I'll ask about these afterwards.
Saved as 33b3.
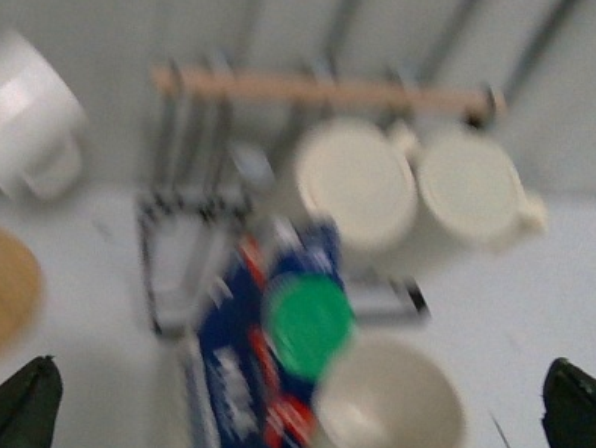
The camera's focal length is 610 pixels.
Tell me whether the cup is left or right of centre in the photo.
Left
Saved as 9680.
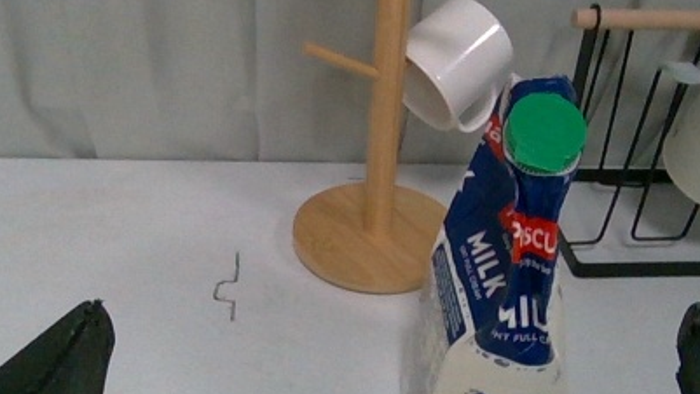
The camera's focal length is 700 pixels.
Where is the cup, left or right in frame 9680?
Right
